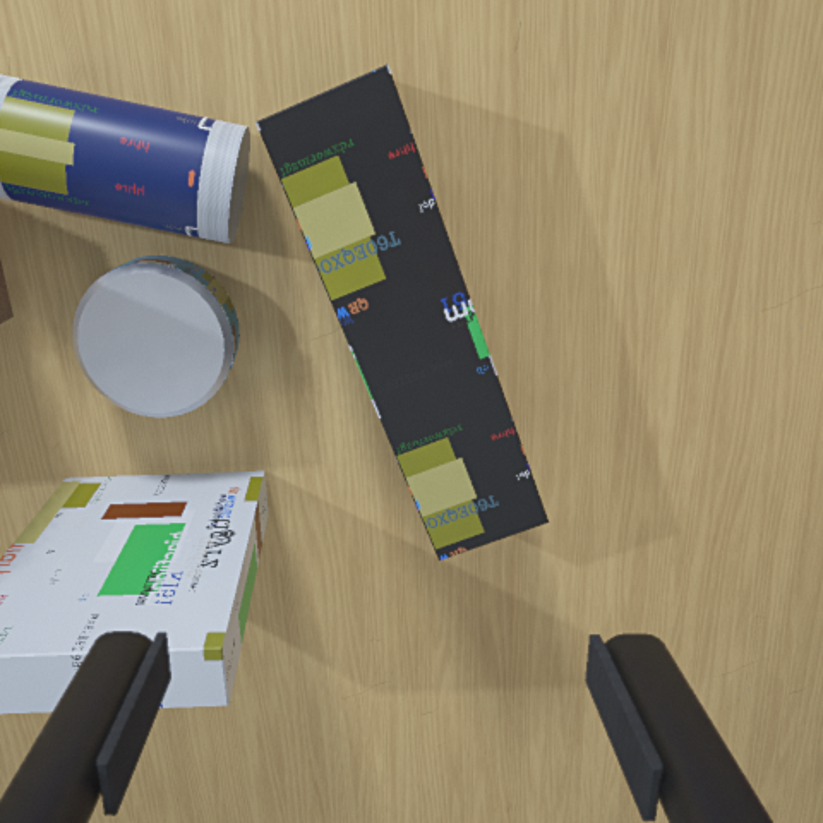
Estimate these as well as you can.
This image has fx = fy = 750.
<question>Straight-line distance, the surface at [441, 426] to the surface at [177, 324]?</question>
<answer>About 15 centimetres.</answer>
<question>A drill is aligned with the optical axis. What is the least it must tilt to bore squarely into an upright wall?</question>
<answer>About 69°.</answer>
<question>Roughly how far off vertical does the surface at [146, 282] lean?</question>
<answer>About 89°.</answer>
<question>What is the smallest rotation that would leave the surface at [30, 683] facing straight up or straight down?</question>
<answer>About 0°.</answer>
